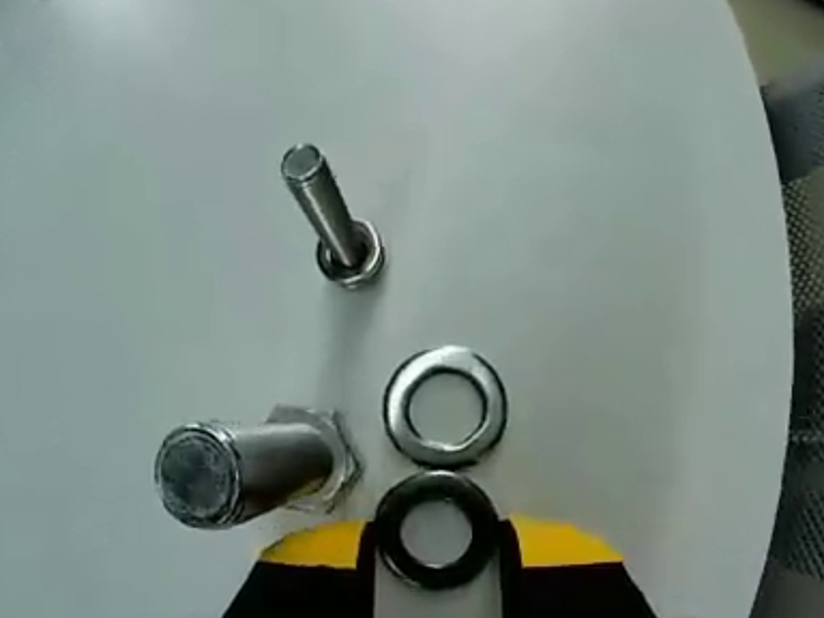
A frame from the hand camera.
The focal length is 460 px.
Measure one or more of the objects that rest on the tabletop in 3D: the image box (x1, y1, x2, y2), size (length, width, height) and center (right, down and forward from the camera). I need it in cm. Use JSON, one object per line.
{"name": "large silver bolt", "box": [154, 406, 358, 528], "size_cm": [2.7, 2.3, 6.8], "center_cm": [-3.0, 3.6, 9.9]}
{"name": "large silver bolt", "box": [281, 144, 384, 288], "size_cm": [1.9, 1.4, 6.2], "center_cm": [-1.8, -1.9, 11.5]}

